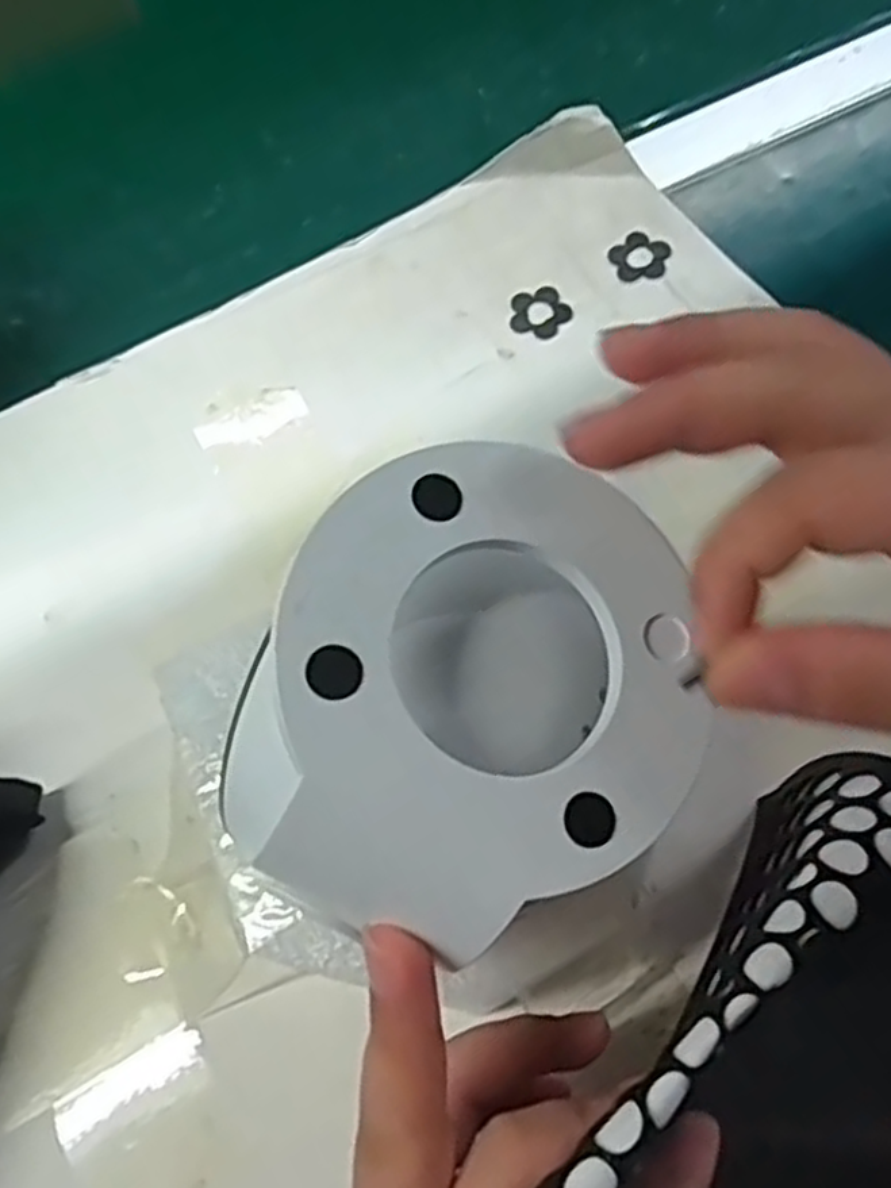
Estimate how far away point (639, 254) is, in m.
0.415
